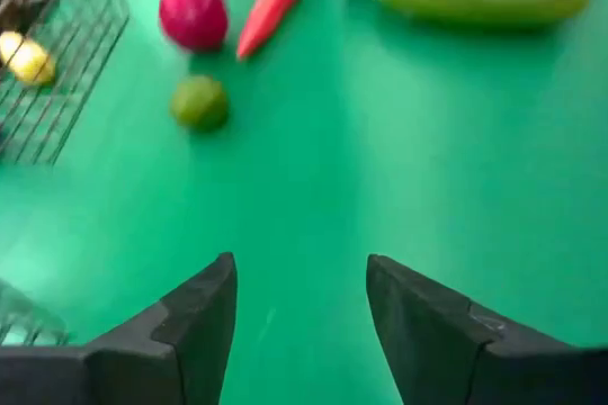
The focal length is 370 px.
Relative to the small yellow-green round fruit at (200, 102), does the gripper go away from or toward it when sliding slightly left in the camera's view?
Toward
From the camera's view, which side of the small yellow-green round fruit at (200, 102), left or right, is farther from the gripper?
Left
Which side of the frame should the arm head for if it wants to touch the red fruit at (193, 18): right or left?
Left
